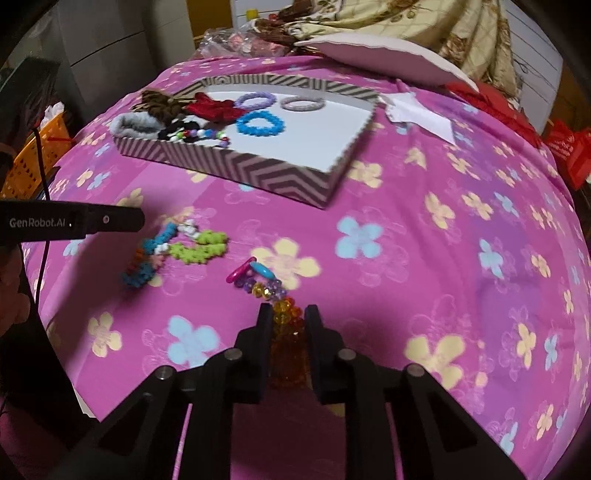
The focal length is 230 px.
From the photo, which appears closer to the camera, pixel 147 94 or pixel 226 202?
pixel 226 202

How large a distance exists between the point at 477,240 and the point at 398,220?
0.09 m

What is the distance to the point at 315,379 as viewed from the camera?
0.07m

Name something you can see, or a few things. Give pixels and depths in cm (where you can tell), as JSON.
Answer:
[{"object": "crystal bead bracelet", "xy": [275, 295]}, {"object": "floral cloth", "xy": [424, 240], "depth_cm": 14.9}]

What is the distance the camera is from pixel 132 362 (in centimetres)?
11.6

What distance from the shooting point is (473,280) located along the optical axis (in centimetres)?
13.1

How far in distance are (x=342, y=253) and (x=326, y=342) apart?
76 mm

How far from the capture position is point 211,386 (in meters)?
0.06

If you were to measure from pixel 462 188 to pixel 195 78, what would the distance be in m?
0.69

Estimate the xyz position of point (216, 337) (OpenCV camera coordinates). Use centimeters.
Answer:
(-4.2, 5.2, 12.7)

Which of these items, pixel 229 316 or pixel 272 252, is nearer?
pixel 229 316

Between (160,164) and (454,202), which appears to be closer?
(454,202)

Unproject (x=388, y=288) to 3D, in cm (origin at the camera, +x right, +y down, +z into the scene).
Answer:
(6.7, 2.4, 13.6)

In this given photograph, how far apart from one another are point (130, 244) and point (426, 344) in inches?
9.52

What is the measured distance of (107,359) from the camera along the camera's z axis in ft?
0.38

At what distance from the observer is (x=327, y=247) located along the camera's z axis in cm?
15.4

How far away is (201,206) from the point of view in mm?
184

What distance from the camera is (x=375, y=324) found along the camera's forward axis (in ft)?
0.41
